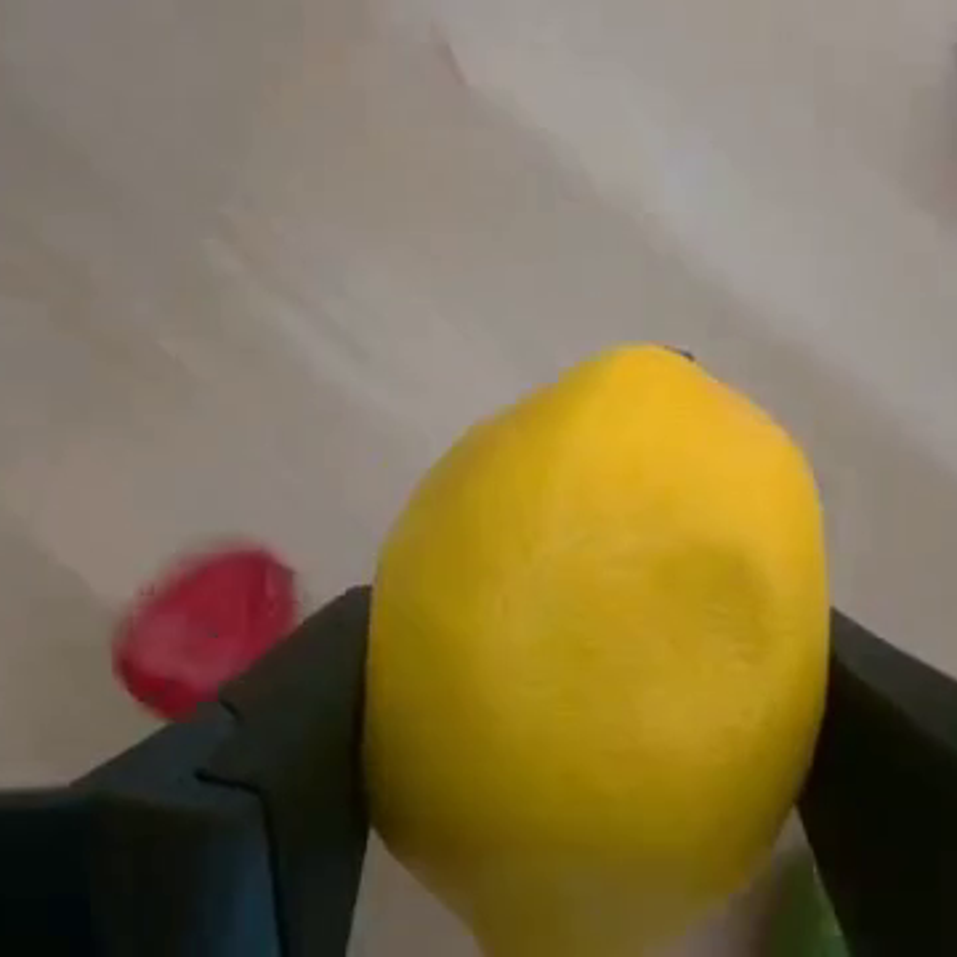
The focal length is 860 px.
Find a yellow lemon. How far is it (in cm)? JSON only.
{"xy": [602, 626], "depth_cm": 7.7}
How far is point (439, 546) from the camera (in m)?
0.083
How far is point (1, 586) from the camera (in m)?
0.177
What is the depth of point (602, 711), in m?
0.075
